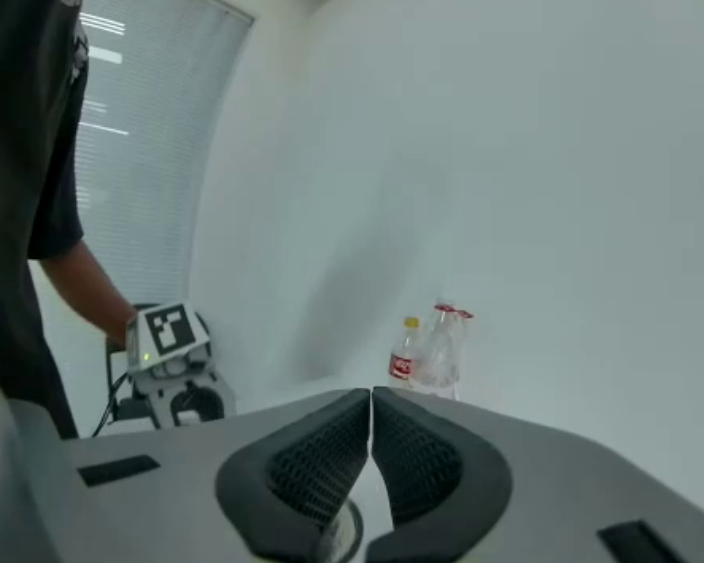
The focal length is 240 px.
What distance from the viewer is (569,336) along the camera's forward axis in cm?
28.9

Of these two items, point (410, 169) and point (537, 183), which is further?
point (410, 169)

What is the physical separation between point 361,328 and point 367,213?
27.7 cm

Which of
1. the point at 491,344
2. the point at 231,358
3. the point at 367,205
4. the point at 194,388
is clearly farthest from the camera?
the point at 231,358

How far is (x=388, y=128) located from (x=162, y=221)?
102.8 cm

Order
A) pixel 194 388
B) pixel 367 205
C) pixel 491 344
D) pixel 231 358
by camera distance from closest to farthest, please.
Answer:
pixel 194 388
pixel 491 344
pixel 367 205
pixel 231 358

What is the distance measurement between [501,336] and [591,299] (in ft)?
0.532

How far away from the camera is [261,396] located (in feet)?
2.583

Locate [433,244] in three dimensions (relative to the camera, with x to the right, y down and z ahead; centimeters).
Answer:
(16.4, -7.6, 46.6)

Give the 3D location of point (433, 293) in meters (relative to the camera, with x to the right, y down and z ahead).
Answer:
(0.163, 0.025, 0.465)

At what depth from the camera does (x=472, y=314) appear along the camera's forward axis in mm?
404

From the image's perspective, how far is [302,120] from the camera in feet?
2.324

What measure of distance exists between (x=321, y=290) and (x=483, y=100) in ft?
1.930

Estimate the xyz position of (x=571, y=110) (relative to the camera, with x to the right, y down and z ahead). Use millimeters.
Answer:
(382, -303, 263)

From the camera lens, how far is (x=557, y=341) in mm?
303

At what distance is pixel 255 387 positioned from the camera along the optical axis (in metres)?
0.804

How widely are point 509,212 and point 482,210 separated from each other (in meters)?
0.050

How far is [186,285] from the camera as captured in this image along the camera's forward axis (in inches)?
41.01

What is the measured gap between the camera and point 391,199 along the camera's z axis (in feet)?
1.740

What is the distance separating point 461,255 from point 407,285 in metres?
0.133

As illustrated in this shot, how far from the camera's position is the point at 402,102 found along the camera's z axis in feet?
1.685

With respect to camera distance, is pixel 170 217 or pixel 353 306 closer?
pixel 353 306

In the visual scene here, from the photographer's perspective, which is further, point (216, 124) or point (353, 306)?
point (216, 124)
